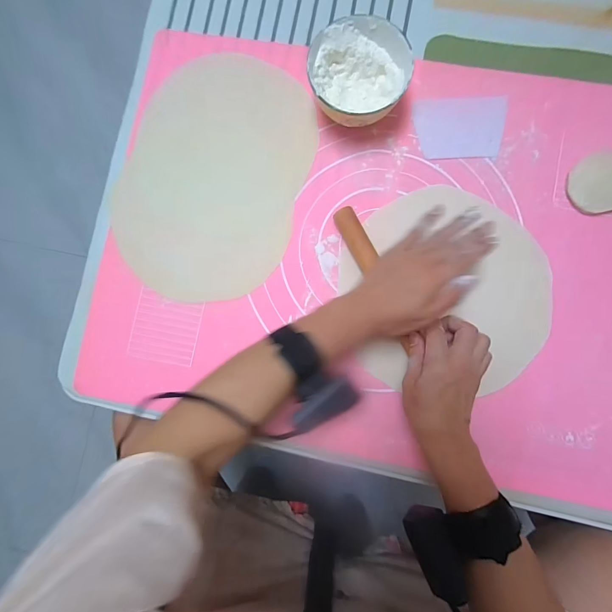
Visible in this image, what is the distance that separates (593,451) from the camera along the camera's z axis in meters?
0.369

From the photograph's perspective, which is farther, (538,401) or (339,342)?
(538,401)

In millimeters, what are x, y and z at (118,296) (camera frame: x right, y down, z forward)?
(-241, -13, 415)

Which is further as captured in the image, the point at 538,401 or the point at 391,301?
the point at 538,401

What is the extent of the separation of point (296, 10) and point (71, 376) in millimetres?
576

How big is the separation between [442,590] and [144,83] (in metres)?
0.667

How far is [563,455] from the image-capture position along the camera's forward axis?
374 millimetres

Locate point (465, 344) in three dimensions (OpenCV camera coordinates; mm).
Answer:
(160, 39, 325)

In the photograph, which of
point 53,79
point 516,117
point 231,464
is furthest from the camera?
point 53,79

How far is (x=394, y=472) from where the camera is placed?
384 mm

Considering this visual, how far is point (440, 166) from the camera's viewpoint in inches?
16.07

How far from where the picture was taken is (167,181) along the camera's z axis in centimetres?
39.6

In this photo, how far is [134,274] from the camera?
0.420m

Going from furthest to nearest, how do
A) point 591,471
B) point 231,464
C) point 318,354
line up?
point 231,464 → point 591,471 → point 318,354

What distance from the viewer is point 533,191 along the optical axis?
39.9cm

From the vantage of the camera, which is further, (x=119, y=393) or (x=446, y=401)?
(x=119, y=393)

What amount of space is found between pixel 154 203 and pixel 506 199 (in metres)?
0.433

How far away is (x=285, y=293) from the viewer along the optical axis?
41.3 centimetres

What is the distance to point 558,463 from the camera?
1.236 ft

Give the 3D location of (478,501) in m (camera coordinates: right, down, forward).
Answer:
(0.153, 0.173, 0.286)

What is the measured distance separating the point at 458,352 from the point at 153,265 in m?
0.372

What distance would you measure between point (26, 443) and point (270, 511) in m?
1.418

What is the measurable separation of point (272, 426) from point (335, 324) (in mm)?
108
